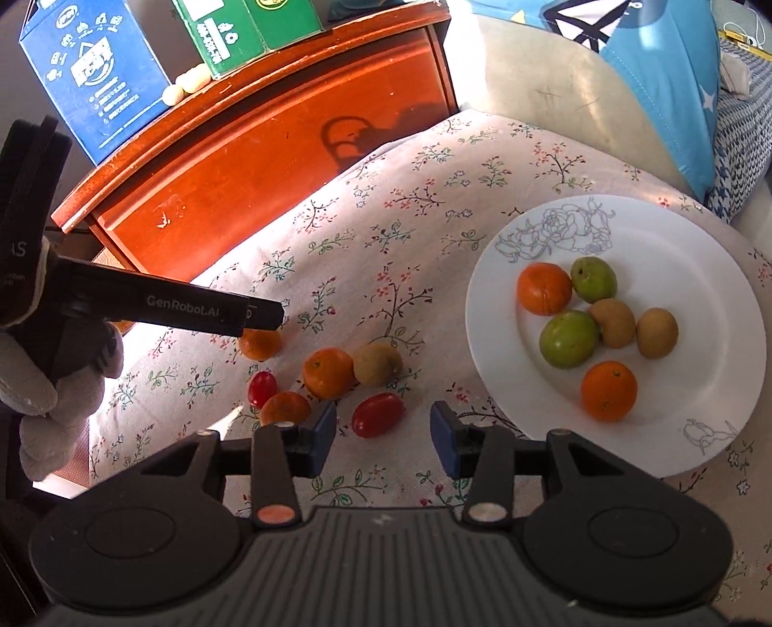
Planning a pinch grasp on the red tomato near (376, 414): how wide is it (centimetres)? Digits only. 2.1
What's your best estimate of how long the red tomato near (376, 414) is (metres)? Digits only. 0.031
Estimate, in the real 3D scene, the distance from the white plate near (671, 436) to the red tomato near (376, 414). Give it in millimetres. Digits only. 160
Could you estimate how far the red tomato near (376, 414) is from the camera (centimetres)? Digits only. 19.1
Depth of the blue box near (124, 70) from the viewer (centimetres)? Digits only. 25.6
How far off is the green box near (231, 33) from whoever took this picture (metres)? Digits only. 0.228
